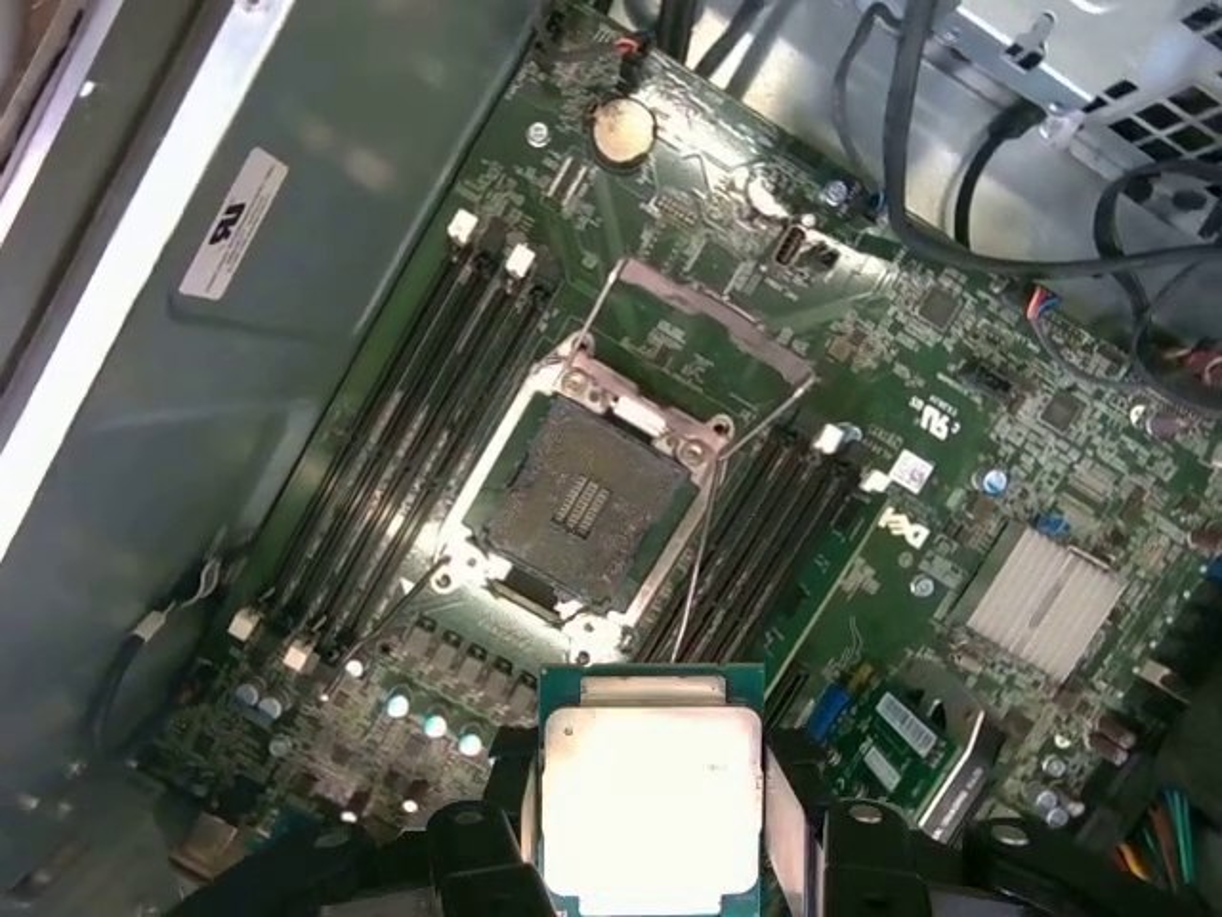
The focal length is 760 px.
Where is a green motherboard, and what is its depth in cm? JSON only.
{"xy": [659, 411], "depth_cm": 25.0}
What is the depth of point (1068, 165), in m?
0.27
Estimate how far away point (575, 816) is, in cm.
14.1
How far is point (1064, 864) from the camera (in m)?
0.09
